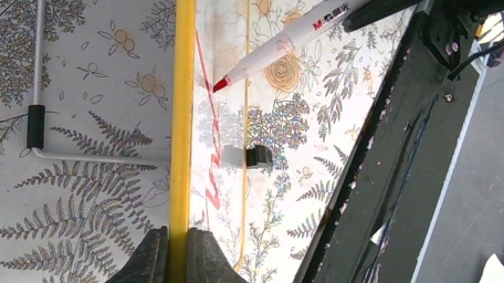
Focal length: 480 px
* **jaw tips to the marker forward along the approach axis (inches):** 3.1
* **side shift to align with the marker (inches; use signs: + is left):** -1.9
